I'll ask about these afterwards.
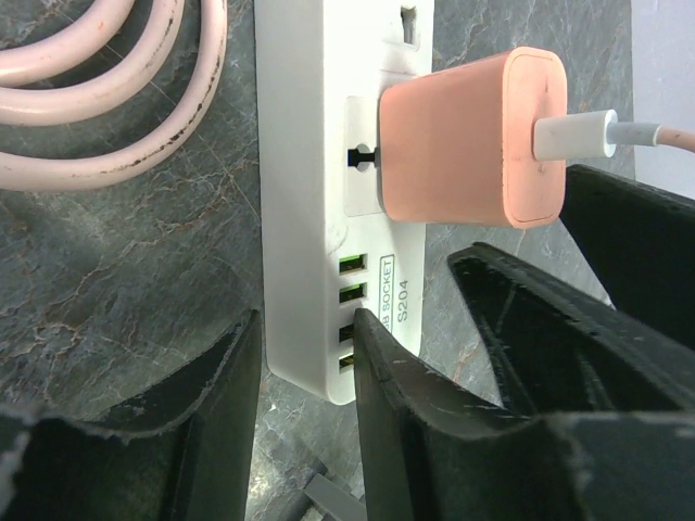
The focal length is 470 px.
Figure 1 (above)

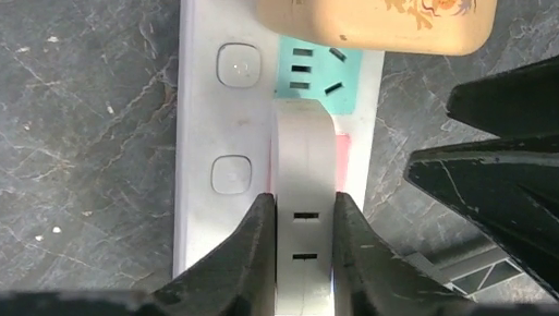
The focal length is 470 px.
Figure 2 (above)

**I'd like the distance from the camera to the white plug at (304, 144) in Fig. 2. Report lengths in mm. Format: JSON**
{"answer_mm": 133}

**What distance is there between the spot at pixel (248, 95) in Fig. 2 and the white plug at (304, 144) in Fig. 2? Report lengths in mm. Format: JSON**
{"answer_mm": 47}

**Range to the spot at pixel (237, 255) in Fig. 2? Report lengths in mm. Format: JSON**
{"answer_mm": 95}

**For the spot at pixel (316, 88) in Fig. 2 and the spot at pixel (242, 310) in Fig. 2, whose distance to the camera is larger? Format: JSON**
{"answer": "spot at pixel (316, 88) in Fig. 2"}

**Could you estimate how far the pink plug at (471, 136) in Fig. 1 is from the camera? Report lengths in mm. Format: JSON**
{"answer_mm": 119}

